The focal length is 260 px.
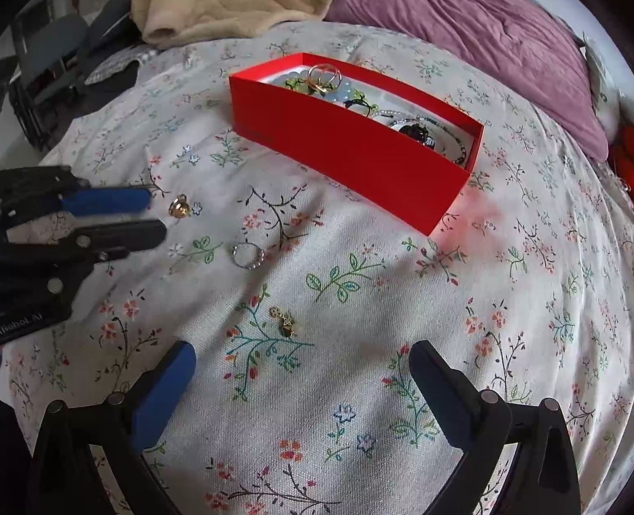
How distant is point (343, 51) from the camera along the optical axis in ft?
0.945

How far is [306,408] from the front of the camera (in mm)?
101

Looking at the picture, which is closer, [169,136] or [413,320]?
[413,320]

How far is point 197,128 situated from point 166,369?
19.8cm

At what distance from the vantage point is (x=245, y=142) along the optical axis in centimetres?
19.0

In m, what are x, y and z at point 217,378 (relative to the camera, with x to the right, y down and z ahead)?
(-0.045, 0.055, 0.102)

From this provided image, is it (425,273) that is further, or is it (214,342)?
(425,273)

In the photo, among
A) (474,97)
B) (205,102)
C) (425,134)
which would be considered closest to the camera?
(425,134)

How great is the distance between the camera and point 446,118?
0.542 ft

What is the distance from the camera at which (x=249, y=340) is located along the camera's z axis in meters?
0.115

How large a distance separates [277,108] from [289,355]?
15.4 cm

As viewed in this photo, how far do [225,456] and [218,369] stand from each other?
1.66 inches

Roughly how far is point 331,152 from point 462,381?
145mm

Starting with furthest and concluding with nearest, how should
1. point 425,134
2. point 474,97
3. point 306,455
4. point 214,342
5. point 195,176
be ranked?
point 474,97
point 195,176
point 425,134
point 214,342
point 306,455

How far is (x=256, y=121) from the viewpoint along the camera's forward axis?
17.2 cm

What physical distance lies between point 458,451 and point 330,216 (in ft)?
0.498

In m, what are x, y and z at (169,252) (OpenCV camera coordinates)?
(-0.088, -0.004, 0.135)

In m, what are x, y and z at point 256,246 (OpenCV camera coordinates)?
(-0.034, -0.007, 0.141)

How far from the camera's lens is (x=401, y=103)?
0.175 metres

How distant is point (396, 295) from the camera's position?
13.1 centimetres

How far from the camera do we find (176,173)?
6.36 inches

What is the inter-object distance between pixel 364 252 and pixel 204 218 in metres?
0.099
